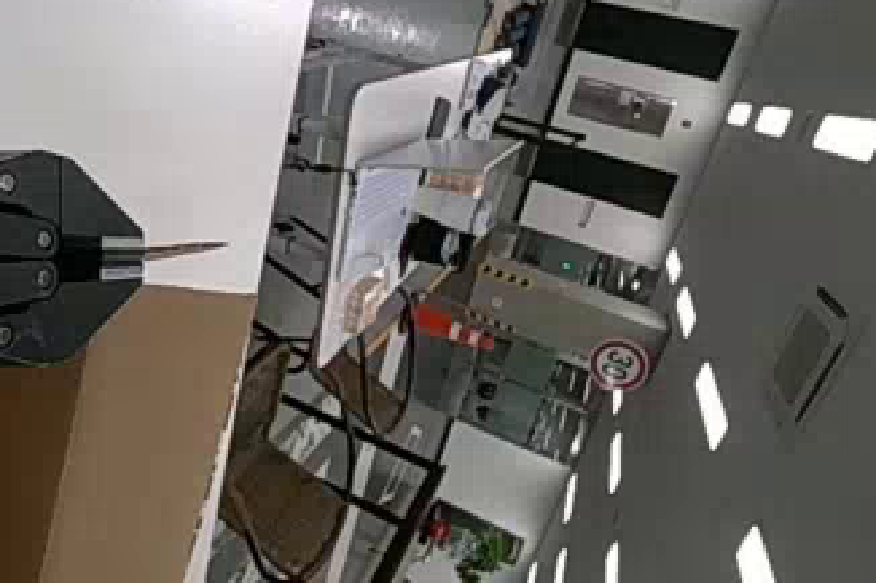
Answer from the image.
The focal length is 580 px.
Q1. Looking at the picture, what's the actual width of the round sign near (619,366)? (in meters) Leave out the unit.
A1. 0.431

